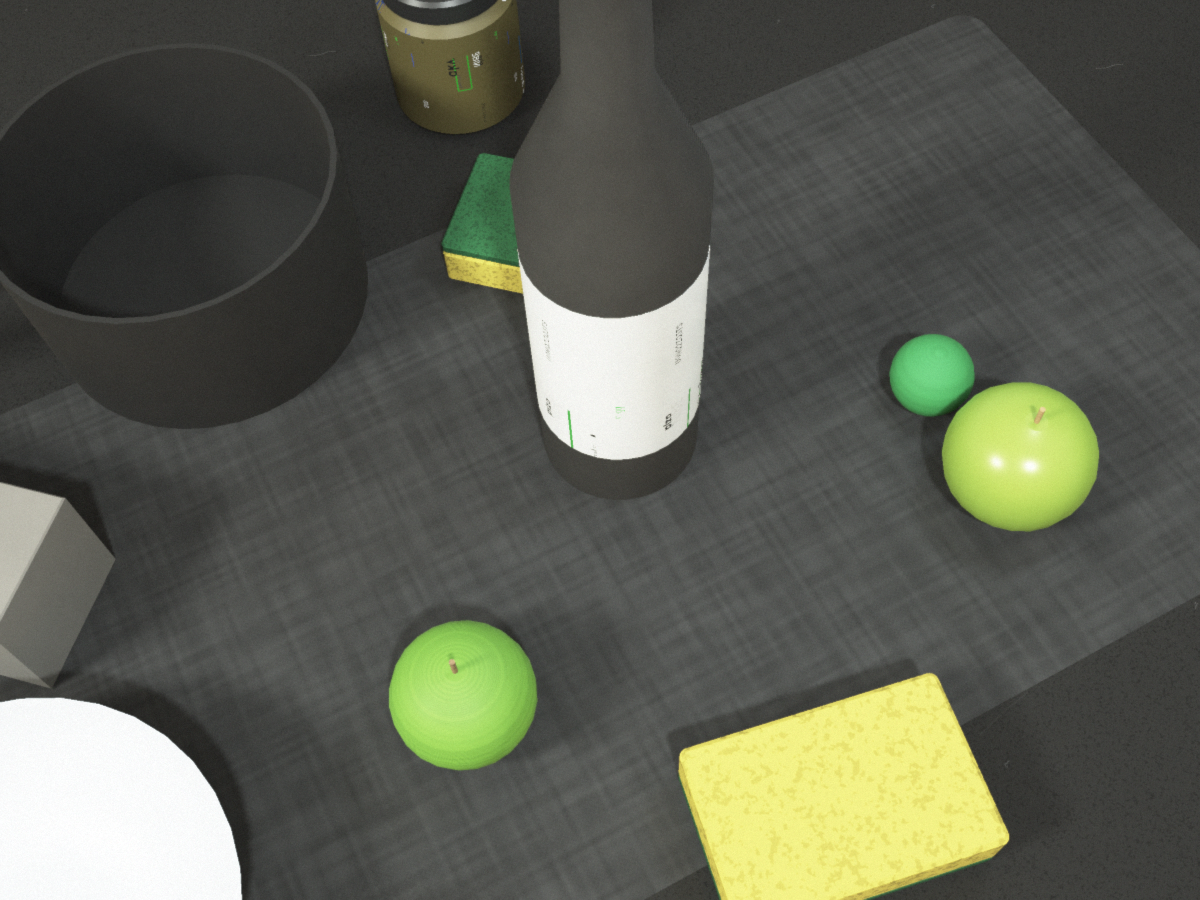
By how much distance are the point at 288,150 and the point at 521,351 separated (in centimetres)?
16.9

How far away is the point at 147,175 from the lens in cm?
72.5

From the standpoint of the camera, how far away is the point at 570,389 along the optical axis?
56.1 cm

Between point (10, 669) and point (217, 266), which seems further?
point (217, 266)

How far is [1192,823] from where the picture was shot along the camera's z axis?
1.821 feet

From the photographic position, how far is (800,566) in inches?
24.32

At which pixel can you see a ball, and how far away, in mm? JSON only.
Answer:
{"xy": [932, 375], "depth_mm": 624}

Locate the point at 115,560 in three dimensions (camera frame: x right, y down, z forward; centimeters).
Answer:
(-22.9, 5.2, 63.0)

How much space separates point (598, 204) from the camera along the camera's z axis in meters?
0.463

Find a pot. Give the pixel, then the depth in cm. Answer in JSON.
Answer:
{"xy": [182, 228], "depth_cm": 72.3}

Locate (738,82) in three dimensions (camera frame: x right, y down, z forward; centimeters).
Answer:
(8.0, -21.2, 76.9)

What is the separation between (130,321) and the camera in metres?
0.581

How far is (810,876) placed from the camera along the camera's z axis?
1.700ft

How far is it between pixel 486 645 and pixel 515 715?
0.101ft

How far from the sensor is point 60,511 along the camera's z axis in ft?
1.881

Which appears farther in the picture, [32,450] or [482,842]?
[32,450]

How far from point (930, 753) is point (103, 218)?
1.666ft

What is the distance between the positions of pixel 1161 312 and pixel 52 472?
0.563 metres

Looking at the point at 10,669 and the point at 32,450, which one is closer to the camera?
the point at 10,669
